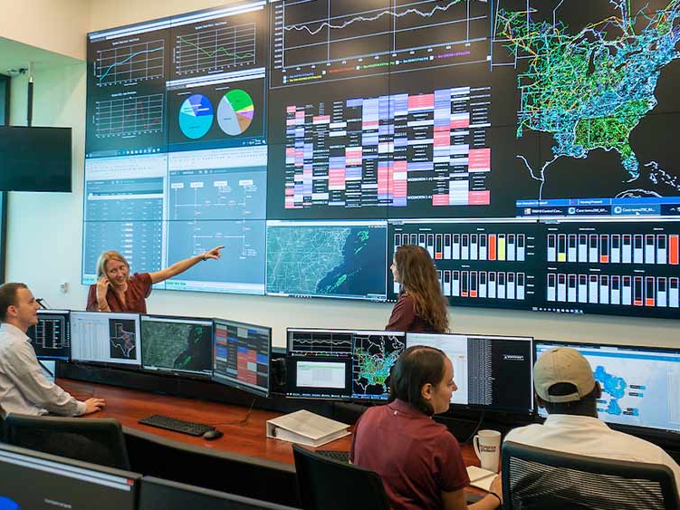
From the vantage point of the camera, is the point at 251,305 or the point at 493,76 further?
the point at 251,305

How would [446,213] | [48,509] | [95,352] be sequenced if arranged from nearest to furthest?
[48,509] → [95,352] → [446,213]

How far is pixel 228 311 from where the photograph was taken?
482 centimetres

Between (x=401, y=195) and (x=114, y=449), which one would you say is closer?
(x=114, y=449)

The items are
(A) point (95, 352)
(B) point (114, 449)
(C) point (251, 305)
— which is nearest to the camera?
(B) point (114, 449)

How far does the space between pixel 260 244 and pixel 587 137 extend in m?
2.34

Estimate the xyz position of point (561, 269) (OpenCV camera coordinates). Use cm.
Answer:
(126, 8, 360)

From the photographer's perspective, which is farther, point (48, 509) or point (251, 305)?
point (251, 305)

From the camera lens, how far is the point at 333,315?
4.37 metres

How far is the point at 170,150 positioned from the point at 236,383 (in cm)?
284

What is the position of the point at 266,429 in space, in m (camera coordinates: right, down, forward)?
(-0.30, 0.72, 2.56)

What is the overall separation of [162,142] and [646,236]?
12.0 feet

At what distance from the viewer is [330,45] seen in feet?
14.3

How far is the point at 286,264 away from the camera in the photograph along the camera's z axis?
4.52 m

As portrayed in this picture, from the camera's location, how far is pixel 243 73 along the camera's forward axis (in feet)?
15.6

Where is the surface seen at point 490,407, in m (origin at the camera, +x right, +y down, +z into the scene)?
(0.58, 0.59, 2.44)

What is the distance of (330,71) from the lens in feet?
14.3

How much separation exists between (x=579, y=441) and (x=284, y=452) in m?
1.11

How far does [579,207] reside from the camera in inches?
139

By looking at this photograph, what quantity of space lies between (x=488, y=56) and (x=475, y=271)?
130 cm

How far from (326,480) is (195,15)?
14.3 ft

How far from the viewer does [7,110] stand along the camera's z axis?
608 centimetres

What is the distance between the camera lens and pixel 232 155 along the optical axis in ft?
15.6
